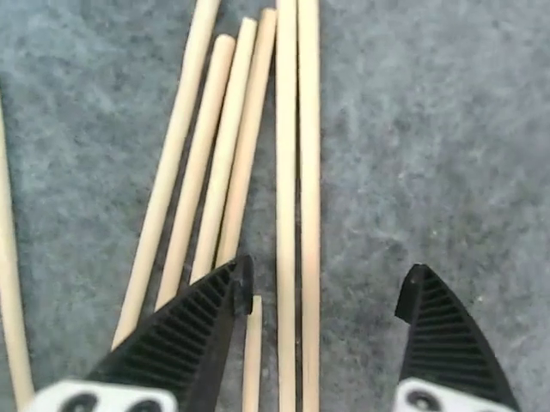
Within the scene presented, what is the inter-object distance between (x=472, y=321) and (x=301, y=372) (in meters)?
0.07

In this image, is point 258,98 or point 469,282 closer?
point 258,98

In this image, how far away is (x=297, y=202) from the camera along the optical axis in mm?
129

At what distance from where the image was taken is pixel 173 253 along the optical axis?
126mm

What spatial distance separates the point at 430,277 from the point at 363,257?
2.8cm

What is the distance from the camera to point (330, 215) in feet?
0.43

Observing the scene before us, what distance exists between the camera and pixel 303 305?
0.434 feet

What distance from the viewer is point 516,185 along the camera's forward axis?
135 millimetres

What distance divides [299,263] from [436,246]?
49 mm

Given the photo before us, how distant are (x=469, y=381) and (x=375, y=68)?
93 mm

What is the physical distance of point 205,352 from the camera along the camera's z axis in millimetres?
90

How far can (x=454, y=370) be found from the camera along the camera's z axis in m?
0.08

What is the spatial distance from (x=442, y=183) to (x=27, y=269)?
0.462 ft

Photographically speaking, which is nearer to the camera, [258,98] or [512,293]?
[258,98]

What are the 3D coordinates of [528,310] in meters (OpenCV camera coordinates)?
(0.090, 0.038, 0.143)

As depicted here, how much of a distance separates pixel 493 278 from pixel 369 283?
46 mm

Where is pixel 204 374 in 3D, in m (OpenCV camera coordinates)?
(-0.018, 0.037, 0.086)

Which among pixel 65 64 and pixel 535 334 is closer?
pixel 65 64

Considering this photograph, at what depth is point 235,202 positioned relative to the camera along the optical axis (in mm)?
125

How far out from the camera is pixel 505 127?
0.13m

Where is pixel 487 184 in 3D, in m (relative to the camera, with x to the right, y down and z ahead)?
(0.070, -0.007, 0.134)
